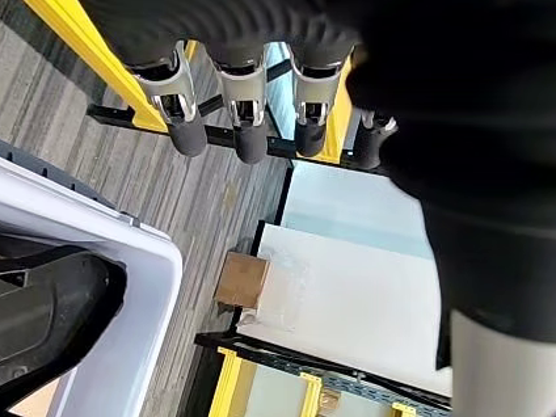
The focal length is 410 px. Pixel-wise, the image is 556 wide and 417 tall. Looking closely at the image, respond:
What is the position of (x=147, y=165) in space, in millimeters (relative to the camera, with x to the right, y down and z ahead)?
(-334, -107, 1062)

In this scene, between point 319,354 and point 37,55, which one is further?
point 319,354

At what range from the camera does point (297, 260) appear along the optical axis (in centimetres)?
165.0

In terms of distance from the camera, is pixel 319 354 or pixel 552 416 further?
pixel 319 354

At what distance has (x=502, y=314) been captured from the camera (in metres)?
0.059

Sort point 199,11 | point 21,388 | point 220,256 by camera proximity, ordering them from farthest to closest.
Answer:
point 220,256
point 21,388
point 199,11

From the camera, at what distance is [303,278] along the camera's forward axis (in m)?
1.614

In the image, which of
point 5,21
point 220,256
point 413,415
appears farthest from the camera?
point 220,256

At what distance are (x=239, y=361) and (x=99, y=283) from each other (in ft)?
2.976

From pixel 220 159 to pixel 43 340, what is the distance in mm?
1061

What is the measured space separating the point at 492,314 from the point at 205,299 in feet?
4.391

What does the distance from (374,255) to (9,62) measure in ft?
4.344

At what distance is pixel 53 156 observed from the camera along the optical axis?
81.1 centimetres

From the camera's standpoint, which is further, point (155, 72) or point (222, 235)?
point (222, 235)

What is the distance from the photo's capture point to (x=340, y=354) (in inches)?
58.20

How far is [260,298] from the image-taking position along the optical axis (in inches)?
55.70

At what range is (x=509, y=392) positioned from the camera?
6.2cm

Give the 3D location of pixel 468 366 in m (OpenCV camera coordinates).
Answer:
(0.031, 0.026, 0.066)

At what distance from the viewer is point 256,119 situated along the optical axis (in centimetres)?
17.5

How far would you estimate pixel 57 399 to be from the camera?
1.422 feet

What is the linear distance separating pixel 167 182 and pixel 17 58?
46.8 cm

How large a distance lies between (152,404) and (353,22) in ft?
4.028

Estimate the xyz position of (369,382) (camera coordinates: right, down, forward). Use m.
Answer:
(0.317, 0.606, 1.390)
